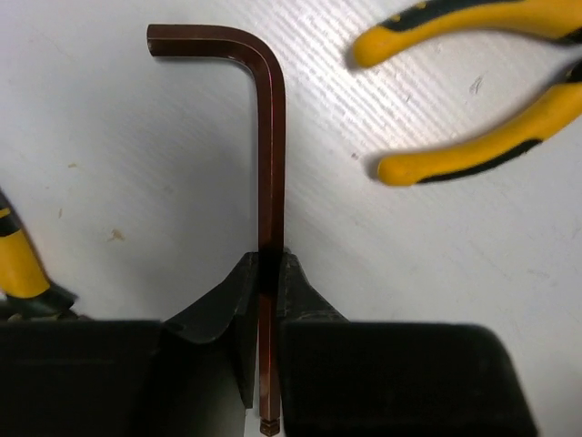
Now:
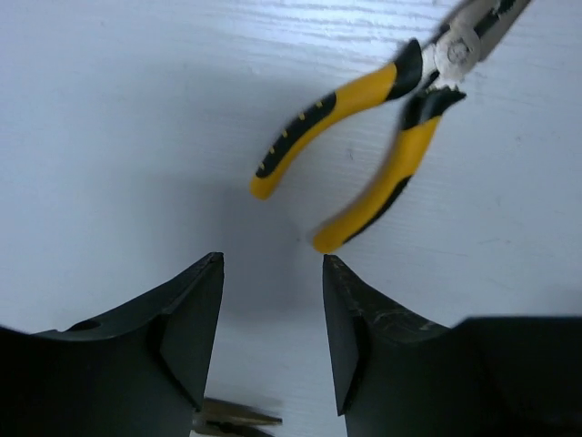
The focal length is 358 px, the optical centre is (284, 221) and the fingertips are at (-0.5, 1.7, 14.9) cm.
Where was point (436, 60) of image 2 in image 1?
out of view
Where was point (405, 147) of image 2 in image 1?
[560, 101]
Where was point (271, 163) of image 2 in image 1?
[414, 19]
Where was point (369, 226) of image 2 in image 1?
[459, 177]
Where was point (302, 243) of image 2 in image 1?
[359, 163]
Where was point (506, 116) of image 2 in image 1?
out of view
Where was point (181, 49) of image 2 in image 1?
out of view
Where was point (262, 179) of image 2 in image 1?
[387, 34]
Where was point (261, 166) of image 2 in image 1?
[394, 17]
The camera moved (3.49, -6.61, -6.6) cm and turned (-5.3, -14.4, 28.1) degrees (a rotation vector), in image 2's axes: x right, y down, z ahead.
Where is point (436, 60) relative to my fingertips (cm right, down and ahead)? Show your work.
Match in image 1: out of view, so can't triangulate
Depth by eye ~ 14.8 cm
Right of the camera = (x - centre x) * depth / focal length = (436 - 284) * 14.8 / 358 = 6.3 cm
Down from the camera = (y - centre y) * depth / focal length = (60 - 221) * 14.8 / 358 = -6.7 cm
Offset = (right, down, depth) - fingertips = (6.3, -6.7, 14.8) - (-0.5, 1.7, 14.9) = (6.8, -8.4, -0.1) cm
Between the fingers? no
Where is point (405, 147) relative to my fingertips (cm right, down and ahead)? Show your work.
Match in image 1: (560, 101)
Lens distortion: small
Corrected for the turn = (560, 101) rotated by (5.3, 14.4, -28.1) degrees = (622, -155)
Disparity in y = -155 - 147 = -302 px
Pixels from centre = -155 - 221 = -376 px
Depth = (focal length * move down - pixels from centre * move ahead) / disparity = (358 * (-6.61) - (-376) * (-6.6)) / (-302) = (-2366.38 - 2481.6) / (-302) = -4847.98 / (-302) = 16.1 cm
Right of the camera = (x - centre x) * depth / focal length = (405 - 284) * 16.1 / 358 = 5.4 cm
Down from the camera = (y - centre y) * depth / focal length = (147 - 221) * 16.1 / 358 = -3.3 cm
Offset = (right, down, depth) - fingertips = (5.4, -3.3, 16.1) - (-0.5, 1.7, 14.9) = (5.9, -5.0, 1.2) cm
Between the fingers? no
